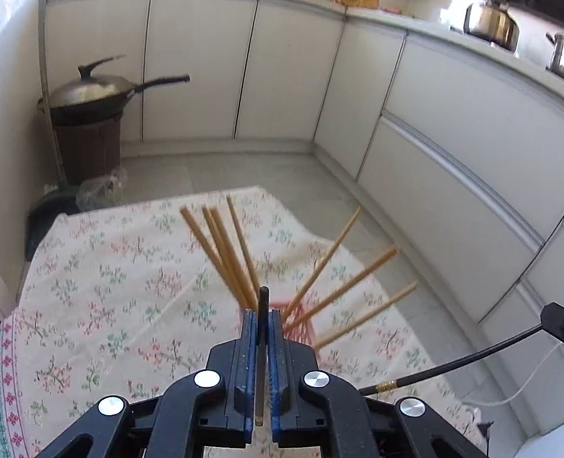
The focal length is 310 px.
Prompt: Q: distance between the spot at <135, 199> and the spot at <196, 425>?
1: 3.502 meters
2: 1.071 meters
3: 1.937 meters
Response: 2

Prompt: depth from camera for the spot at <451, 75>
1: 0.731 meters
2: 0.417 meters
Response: 1

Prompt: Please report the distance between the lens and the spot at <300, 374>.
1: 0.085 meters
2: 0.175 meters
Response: 1

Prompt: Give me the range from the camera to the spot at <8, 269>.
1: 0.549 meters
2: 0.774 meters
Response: 1

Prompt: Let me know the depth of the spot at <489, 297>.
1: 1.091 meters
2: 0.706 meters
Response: 2

